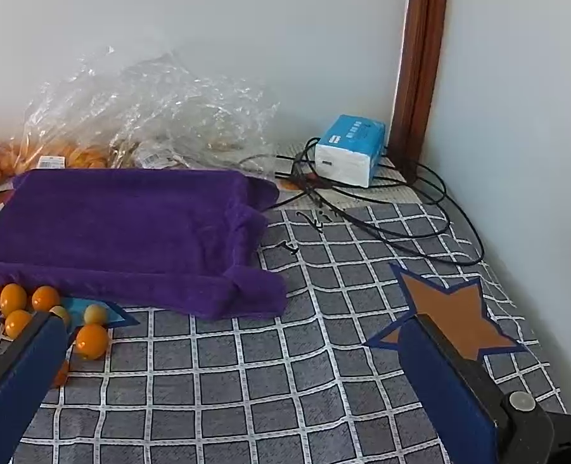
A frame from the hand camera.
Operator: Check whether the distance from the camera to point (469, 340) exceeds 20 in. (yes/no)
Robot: no
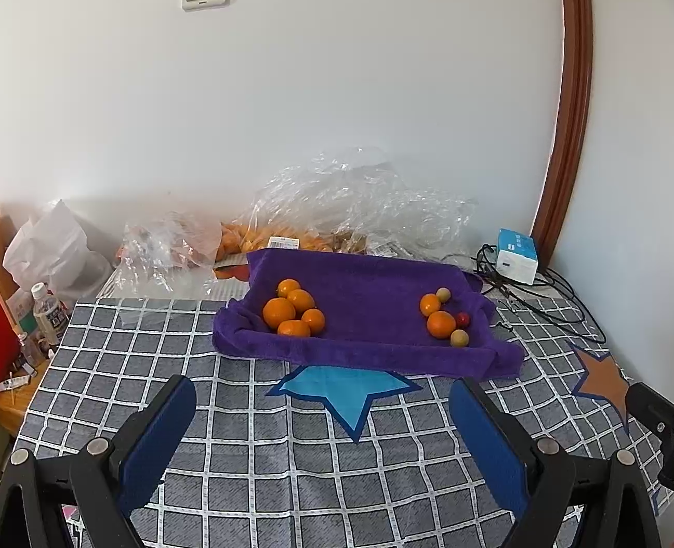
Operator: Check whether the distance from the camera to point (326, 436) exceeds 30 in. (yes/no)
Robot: no
